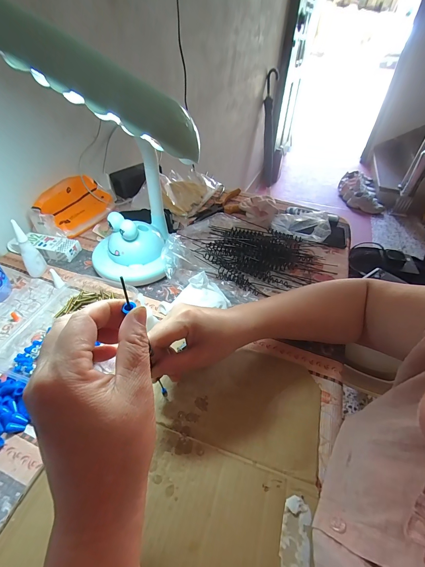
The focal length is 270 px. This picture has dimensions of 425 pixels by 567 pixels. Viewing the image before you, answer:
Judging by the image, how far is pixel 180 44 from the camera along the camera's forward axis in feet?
2.395

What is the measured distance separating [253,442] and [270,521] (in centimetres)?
6.3

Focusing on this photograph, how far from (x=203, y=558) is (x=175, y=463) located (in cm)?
7.1

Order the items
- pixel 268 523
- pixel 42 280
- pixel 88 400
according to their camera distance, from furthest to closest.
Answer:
pixel 42 280
pixel 268 523
pixel 88 400

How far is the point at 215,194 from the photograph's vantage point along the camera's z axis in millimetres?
704

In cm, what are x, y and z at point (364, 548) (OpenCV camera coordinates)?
(11.1, 19.4, 19.6)

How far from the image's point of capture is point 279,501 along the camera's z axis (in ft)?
0.800

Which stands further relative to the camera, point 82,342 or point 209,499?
point 209,499

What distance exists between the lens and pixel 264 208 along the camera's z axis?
581 mm

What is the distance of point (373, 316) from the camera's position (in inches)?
13.01

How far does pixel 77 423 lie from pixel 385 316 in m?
0.334

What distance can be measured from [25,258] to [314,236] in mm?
510

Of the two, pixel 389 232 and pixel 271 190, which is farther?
pixel 271 190

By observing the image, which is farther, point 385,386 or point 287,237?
point 385,386

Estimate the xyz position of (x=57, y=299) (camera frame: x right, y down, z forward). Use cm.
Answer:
(-24.2, 2.5, 41.7)

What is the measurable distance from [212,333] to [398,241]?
2.402m

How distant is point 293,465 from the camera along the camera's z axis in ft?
0.872

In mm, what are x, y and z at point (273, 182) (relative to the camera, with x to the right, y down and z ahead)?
(605, -1004, 2644)

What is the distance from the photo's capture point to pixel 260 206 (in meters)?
0.594

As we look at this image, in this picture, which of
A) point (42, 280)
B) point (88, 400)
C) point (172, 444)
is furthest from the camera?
point (42, 280)

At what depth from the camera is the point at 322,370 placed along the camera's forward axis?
345 mm

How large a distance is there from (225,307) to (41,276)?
32.3 cm

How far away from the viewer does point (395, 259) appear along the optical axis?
64.0 centimetres
